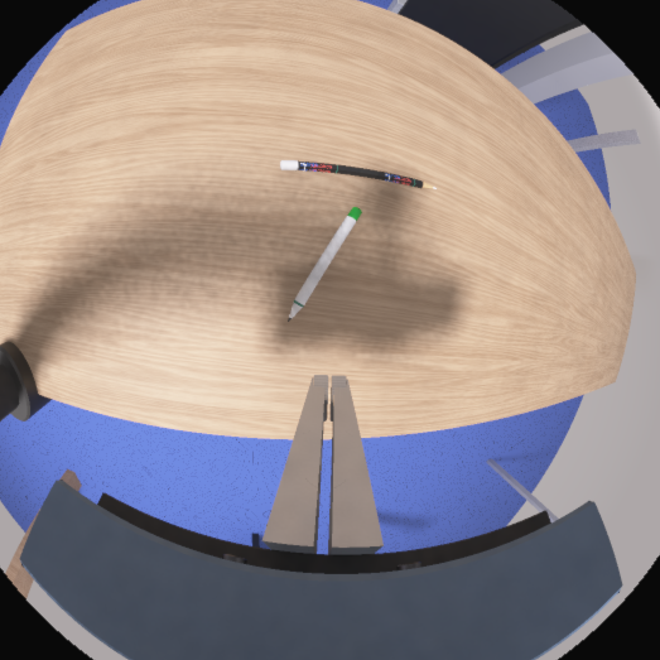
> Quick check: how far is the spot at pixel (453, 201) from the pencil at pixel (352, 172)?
approx 3.9 inches
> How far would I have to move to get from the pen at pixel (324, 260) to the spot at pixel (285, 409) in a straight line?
Just about 4.7 inches.
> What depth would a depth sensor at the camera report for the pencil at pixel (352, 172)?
Maybe 6.1 inches.
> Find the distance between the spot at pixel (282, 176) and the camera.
5.9 inches, roughly.
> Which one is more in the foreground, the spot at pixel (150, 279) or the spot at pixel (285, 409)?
It's the spot at pixel (150, 279).
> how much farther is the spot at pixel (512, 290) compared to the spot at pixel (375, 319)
Estimated 1.3 inches.
